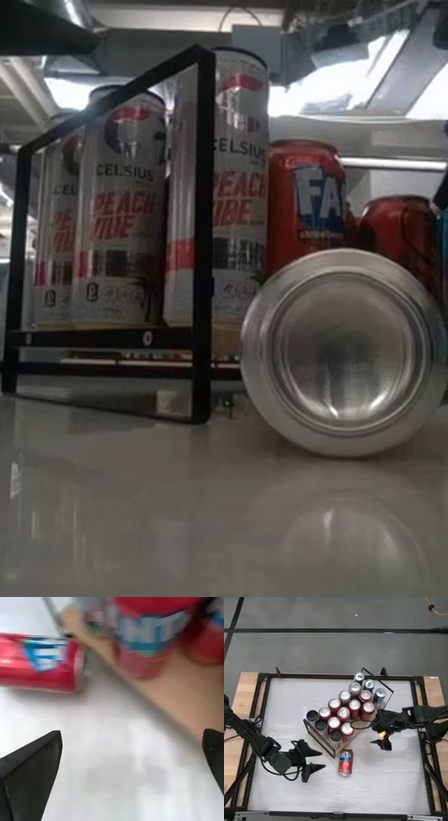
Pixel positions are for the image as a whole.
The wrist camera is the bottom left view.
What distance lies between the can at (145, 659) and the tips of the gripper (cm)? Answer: 9
